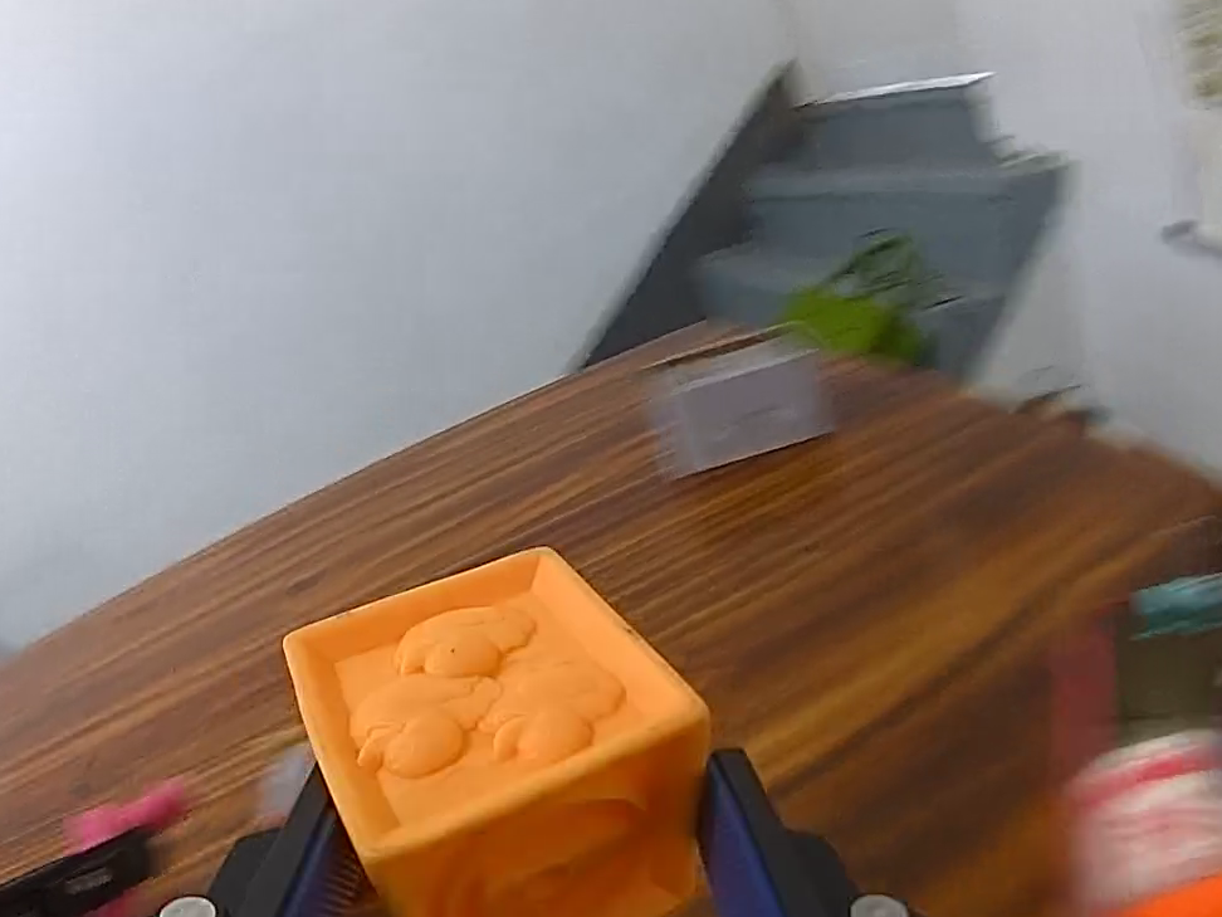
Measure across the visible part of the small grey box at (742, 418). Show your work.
Actual size ≈ 7.3 cm
Edge pixels: (723, 352), (753, 457)
Size in the image = √((753 - 723)² + (457 - 352)²) = 109 px
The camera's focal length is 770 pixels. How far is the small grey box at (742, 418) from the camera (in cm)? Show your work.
Distance = focal length · actual size / size in the image = 770 · 7.3 / 109 = 51.6 cm
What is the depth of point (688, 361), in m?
0.528
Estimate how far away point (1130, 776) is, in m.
0.135
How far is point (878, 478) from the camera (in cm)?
42.1
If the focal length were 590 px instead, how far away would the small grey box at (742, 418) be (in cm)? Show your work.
Distance = focal length · actual size / size in the image = 590 · 7.3 / 109 = 39.5 cm
